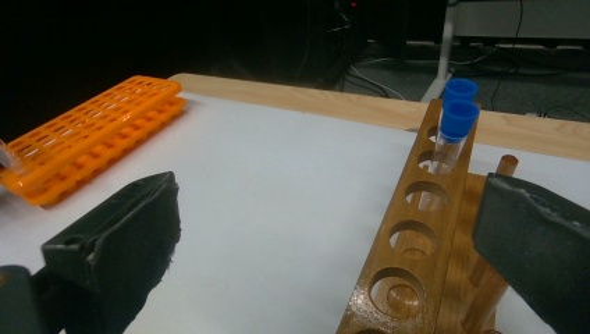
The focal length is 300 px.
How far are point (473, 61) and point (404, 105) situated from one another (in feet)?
5.258

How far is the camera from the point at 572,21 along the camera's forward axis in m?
1.222

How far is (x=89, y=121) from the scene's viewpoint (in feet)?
1.342

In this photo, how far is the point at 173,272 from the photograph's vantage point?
26.0 centimetres

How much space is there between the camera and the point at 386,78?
176.1 centimetres

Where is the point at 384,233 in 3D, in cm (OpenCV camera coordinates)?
(4.6, 3.4, 15.4)

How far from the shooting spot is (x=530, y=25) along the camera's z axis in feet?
4.231

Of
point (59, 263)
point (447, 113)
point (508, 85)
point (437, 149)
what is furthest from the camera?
point (508, 85)

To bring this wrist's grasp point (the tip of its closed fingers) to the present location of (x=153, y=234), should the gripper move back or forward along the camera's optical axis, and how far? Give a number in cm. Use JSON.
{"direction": "back", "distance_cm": 4.1}

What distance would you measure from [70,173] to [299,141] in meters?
0.284

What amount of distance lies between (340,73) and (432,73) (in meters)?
0.519

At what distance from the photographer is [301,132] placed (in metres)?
0.383

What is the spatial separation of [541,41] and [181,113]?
1.984 m

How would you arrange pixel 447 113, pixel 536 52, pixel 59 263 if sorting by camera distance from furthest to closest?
pixel 536 52 → pixel 447 113 → pixel 59 263

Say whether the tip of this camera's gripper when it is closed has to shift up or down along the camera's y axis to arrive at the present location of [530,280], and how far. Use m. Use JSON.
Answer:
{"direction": "down", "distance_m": 0.019}

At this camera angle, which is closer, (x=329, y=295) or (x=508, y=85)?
(x=329, y=295)

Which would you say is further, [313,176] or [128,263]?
[313,176]

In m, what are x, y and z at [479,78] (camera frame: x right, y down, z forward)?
(0.966, -0.460, 1.569)

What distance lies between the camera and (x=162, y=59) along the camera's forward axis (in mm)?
1303

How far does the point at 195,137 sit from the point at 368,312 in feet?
1.166

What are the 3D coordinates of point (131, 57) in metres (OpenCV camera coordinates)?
(-0.620, -0.414, 1.144)

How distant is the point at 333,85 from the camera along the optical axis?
1779mm

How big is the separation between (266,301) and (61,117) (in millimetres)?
416

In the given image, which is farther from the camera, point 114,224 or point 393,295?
point 393,295

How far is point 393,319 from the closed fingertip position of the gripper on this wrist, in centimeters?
6.4

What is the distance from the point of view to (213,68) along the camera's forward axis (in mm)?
1616

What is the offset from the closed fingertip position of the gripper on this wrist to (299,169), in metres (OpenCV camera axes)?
(-0.003, -0.004, 0.220)
